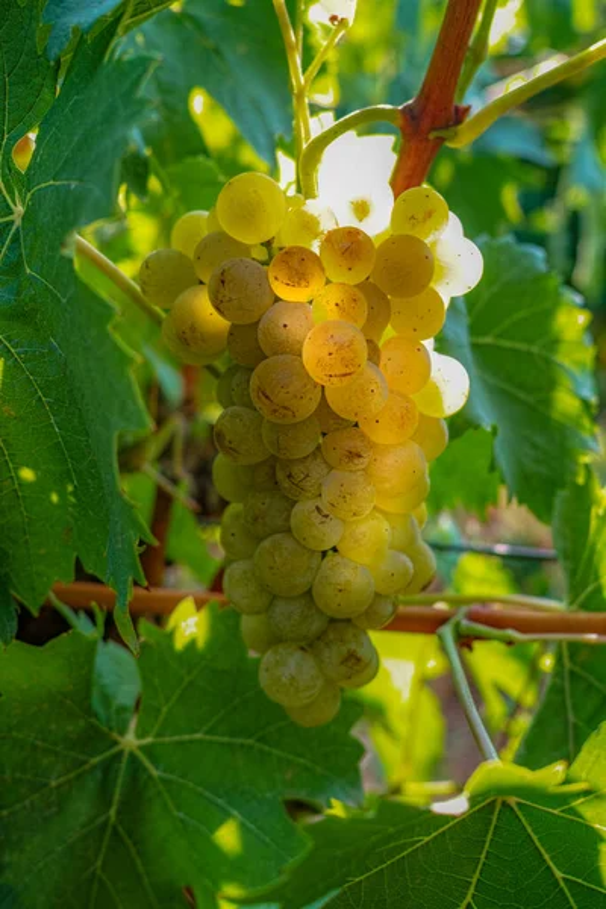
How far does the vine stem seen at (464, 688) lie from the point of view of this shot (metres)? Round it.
0.42m
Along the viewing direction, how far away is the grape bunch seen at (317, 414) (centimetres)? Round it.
40cm
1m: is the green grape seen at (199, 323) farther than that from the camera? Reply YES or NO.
NO
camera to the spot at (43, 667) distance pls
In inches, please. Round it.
18in
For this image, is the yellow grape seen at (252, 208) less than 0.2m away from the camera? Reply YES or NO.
NO
